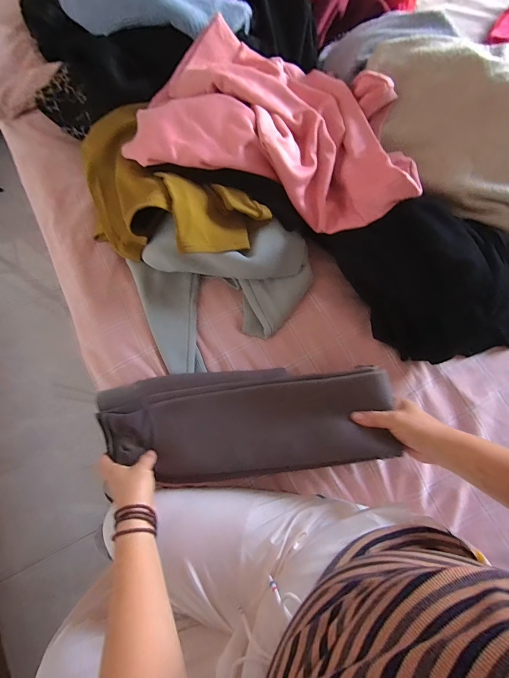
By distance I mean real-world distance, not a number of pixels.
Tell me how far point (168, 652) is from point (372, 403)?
1.231 feet

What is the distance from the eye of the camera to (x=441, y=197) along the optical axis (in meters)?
0.532

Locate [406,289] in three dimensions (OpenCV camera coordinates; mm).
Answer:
(250, -83, 541)

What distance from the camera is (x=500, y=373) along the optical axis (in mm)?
574

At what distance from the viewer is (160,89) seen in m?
0.580

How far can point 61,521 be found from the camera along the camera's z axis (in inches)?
39.73

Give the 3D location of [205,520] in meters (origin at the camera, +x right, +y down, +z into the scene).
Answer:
(-0.070, 0.257, 0.453)

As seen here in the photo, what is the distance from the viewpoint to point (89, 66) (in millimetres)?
571

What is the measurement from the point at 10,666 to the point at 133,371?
100.1 centimetres

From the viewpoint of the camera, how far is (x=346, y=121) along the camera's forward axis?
1.804 feet

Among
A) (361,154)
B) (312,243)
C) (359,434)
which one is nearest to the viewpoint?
(359,434)

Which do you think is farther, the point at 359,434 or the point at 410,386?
the point at 410,386

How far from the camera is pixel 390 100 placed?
55.0cm

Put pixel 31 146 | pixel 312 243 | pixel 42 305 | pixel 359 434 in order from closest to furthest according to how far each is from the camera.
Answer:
1. pixel 359 434
2. pixel 312 243
3. pixel 31 146
4. pixel 42 305

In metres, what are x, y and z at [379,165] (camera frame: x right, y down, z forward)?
(0.188, -0.264, 0.499)

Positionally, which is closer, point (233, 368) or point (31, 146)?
point (233, 368)

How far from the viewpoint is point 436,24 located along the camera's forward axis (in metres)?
0.553

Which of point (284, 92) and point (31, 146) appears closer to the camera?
point (284, 92)

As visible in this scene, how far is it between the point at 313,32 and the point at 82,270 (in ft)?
2.121

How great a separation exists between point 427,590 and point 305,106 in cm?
64.5

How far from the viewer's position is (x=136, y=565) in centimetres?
36.5

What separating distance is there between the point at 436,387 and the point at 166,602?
50.7 cm

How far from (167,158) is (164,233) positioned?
114 mm
